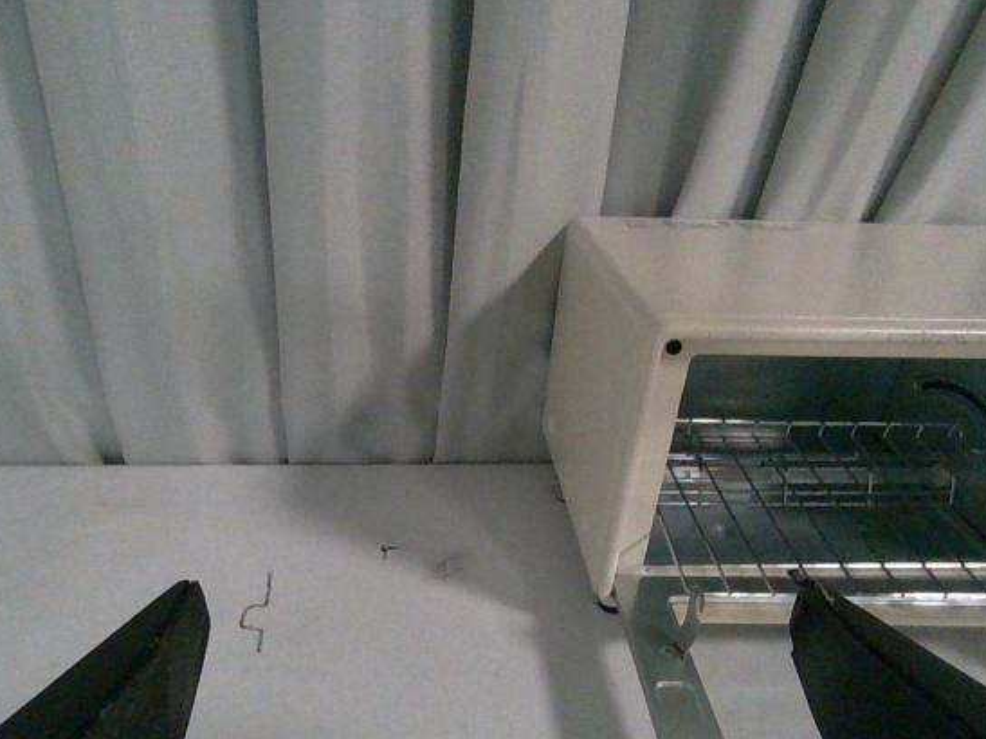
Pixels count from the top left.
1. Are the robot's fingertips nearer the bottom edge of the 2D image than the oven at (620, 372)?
Yes.
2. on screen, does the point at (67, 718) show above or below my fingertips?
The point at (67, 718) appears below the fingertips in the 2D image.
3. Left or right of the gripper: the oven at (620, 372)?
I'm going with right.
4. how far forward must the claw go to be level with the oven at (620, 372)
About 0.264 m, forward only.
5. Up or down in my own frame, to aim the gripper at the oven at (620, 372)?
Move the gripper down.
